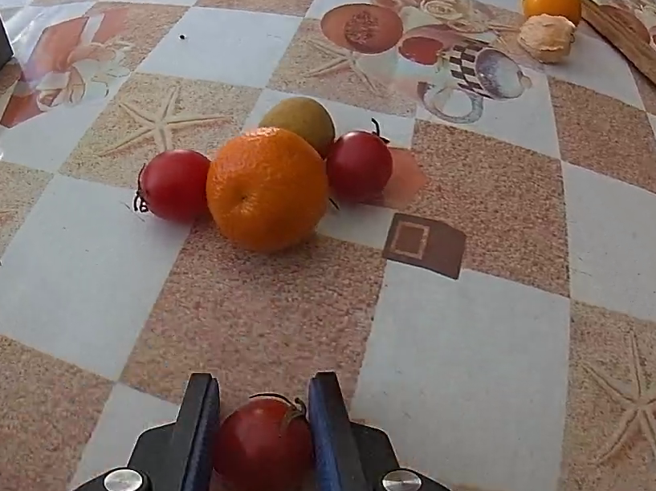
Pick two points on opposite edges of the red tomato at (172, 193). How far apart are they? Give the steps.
True size ~ 2.2 cm
Edge pixels: (171, 220), (176, 149)
Size in the image = sqrt((176 - 171)**2 + (220 - 149)**2) = 71 px
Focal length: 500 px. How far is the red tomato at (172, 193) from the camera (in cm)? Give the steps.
Depth = focal length * true size / size in the image = 500 * 2.2 / 71 = 15.5 cm
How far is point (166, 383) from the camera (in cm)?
13.2
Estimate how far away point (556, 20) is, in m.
0.197
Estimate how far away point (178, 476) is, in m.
0.081
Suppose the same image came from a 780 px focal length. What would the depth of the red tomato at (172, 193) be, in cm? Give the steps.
Depth = focal length * true size / size in the image = 780 * 2.2 / 71 = 24.2 cm
